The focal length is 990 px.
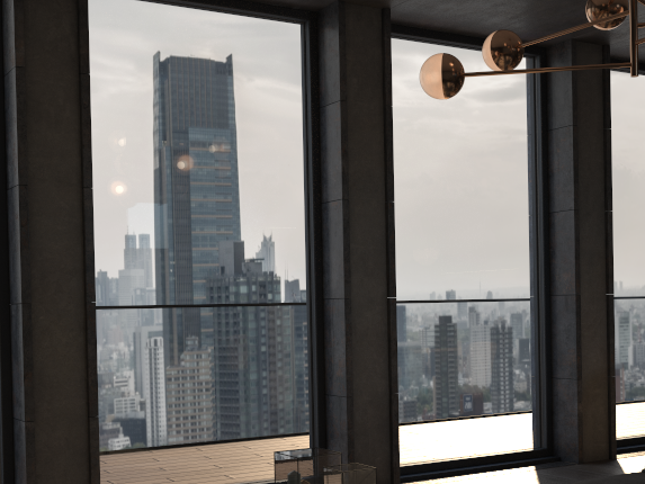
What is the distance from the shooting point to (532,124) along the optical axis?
7266mm

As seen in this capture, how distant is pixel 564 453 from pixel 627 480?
9.59ft

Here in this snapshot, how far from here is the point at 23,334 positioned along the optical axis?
5.06 metres

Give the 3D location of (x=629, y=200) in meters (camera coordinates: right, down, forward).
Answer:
(2.39, -0.32, 7.72)

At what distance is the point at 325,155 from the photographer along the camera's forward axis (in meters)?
6.24

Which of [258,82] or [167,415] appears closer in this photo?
[167,415]

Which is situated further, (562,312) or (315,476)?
(562,312)

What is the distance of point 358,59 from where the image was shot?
6.22 m

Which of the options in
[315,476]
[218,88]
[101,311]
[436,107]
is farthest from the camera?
[436,107]

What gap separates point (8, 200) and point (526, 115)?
374 centimetres

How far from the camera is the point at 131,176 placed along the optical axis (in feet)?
18.8

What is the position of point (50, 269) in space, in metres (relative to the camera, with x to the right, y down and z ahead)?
(-1.41, 0.15, 5.19)

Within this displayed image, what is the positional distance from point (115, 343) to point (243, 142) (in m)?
1.45

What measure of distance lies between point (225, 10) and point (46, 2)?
1.18 m

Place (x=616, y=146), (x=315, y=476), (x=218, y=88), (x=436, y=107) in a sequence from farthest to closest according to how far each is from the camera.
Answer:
(x=616, y=146)
(x=436, y=107)
(x=218, y=88)
(x=315, y=476)

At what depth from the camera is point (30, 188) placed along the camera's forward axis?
517 centimetres

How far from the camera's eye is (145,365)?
5.68 meters

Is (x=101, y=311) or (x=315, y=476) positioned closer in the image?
(x=315, y=476)

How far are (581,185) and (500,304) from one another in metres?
1.03

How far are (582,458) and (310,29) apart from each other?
349 cm

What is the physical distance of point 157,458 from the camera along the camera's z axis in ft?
18.6

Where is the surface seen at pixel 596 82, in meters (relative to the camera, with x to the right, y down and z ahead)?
(1.97, -1.14, 7.23)

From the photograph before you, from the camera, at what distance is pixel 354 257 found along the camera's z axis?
6113 mm
